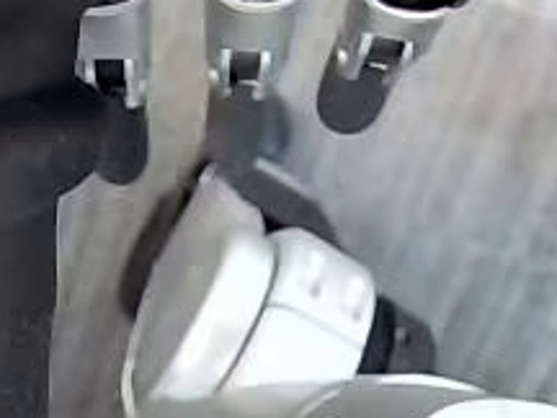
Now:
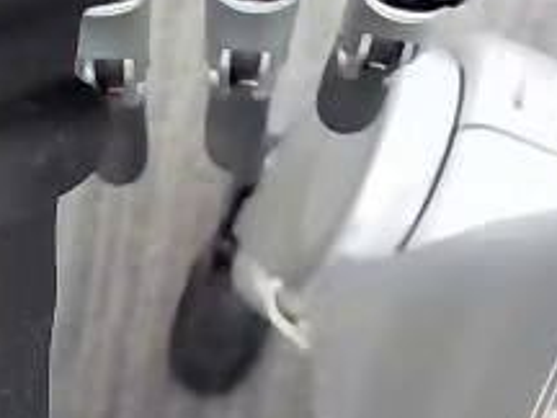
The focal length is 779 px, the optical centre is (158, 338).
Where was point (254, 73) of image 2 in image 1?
on the gripper
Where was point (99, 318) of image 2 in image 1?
hidden
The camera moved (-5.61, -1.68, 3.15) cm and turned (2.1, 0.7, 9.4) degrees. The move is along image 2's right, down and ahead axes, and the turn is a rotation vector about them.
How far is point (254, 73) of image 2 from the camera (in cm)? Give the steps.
In image 1: it moves with the camera, so can't triangulate
Depth by eye ≈ 17.9 cm
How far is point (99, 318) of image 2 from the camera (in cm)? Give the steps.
In image 1: hidden, so can't triangulate
Depth by eye ≈ 58.6 cm
